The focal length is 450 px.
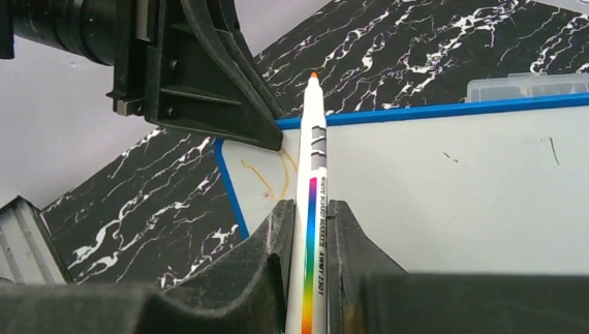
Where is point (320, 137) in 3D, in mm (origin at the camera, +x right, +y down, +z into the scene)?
(10, -11, 163)

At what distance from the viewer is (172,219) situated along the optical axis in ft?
1.830

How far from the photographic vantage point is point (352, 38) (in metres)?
0.687

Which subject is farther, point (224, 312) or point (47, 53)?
point (47, 53)

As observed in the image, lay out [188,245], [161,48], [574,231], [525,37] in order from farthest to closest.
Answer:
[525,37] → [188,245] → [161,48] → [574,231]

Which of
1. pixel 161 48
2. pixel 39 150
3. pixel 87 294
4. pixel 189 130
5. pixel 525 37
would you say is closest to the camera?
pixel 87 294

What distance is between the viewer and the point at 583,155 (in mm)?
203

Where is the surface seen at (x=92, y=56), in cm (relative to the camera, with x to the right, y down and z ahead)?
(-12.9, -7.1, 29.7)

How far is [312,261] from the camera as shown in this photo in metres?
0.110

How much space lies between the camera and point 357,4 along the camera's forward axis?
74.3cm

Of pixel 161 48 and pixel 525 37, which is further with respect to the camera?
pixel 525 37

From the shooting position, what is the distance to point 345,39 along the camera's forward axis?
69.0 cm

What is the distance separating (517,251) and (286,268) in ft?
0.645

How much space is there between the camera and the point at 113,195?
2.030 feet

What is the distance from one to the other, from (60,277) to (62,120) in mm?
223

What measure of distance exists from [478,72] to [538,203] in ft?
1.255

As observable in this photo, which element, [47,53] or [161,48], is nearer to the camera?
[161,48]

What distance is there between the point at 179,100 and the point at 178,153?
358mm

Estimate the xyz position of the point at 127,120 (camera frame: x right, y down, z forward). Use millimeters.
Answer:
(-254, -72, 709)

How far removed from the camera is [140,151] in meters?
0.663

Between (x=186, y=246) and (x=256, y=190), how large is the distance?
9.61 inches

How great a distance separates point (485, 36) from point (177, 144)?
0.458m

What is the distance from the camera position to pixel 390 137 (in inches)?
9.82
